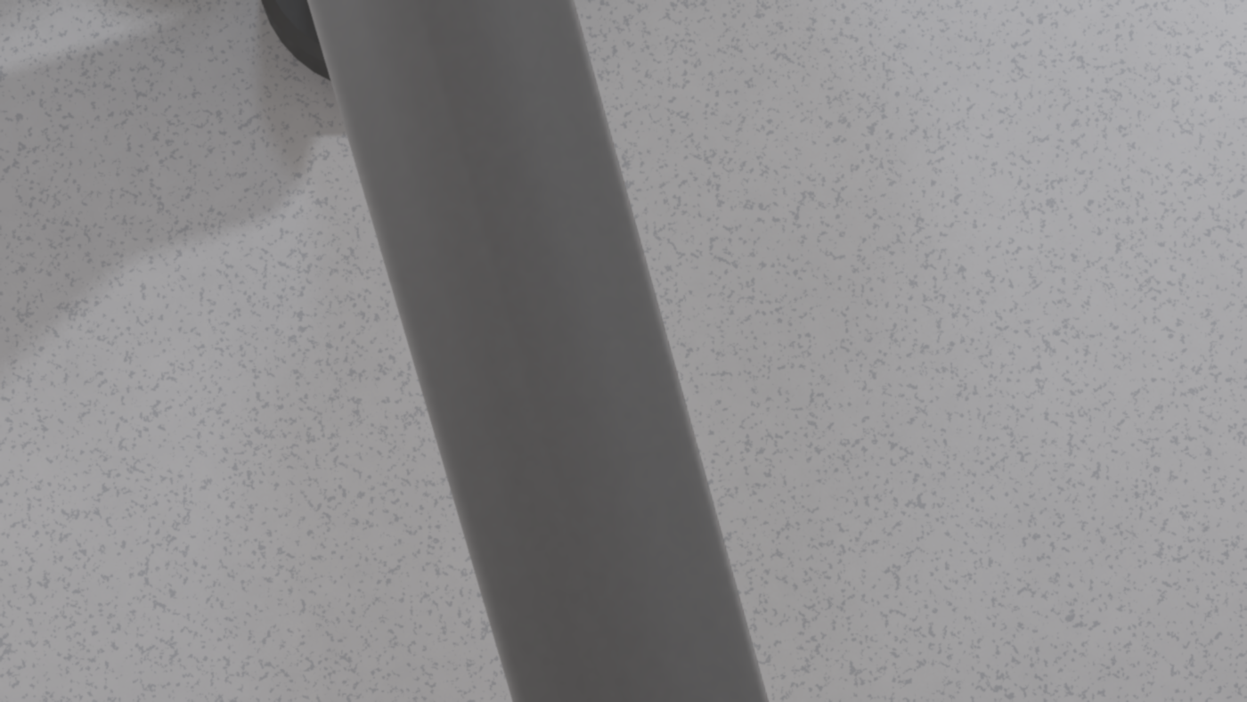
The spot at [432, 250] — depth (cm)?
76.3
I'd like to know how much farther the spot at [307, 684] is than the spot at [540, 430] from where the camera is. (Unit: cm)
53.8
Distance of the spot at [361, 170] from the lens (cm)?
77.5
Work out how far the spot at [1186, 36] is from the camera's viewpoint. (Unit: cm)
134.0
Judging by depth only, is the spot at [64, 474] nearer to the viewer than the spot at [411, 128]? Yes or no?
No
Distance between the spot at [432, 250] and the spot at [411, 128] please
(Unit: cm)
2.5
